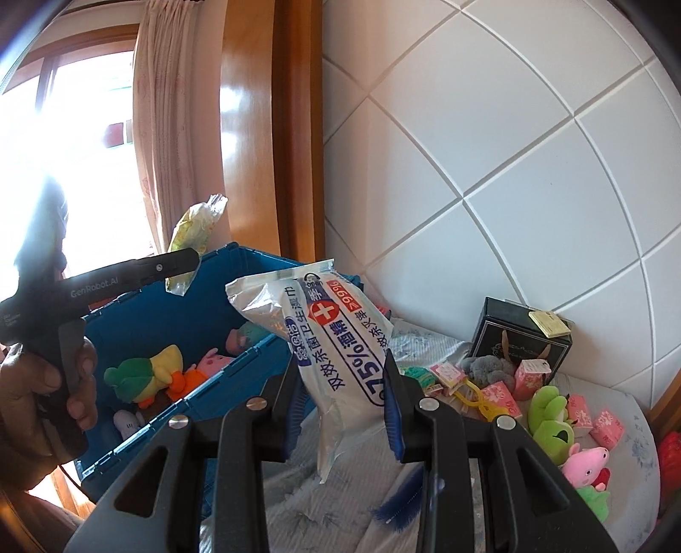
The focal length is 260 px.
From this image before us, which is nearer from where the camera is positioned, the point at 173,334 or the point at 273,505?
the point at 273,505

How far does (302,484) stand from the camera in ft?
1.317

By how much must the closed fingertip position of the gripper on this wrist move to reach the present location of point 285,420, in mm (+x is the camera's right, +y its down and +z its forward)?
(-18, 4, -58)

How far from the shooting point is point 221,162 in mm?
1154

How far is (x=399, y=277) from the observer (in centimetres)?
85.2

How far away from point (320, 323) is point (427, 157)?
0.692 m

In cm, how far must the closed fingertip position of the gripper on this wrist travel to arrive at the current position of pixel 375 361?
2.7

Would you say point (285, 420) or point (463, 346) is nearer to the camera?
point (285, 420)

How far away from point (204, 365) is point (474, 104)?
3.049 feet

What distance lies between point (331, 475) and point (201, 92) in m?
1.795

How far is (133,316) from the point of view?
1.513 ft

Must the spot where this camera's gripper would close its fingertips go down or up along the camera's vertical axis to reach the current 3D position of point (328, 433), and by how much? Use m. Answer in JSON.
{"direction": "down", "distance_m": 0.020}

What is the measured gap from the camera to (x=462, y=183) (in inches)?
24.13

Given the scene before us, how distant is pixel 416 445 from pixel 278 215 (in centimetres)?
85.4

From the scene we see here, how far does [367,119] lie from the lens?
672 millimetres

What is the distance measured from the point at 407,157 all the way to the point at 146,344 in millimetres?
853

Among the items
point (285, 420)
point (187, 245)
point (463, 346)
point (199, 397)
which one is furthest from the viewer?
point (463, 346)

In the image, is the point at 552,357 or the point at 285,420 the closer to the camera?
the point at 285,420

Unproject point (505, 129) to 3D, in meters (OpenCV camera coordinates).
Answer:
(0.420, -0.403, 0.477)

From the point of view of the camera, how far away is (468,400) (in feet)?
1.812

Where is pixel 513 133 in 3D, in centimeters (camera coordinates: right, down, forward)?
(44.1, -39.1, 46.8)

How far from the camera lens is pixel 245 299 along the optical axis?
12.7cm

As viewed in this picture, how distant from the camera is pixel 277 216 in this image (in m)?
0.832

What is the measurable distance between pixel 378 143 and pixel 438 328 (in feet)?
2.060

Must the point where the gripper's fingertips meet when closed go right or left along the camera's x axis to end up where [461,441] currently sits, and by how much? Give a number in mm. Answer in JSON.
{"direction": "right", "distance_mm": 30}

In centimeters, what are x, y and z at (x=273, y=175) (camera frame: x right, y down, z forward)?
(-21.4, -36.1, 76.4)

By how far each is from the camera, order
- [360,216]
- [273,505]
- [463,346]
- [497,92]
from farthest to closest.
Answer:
[360,216], [463,346], [497,92], [273,505]
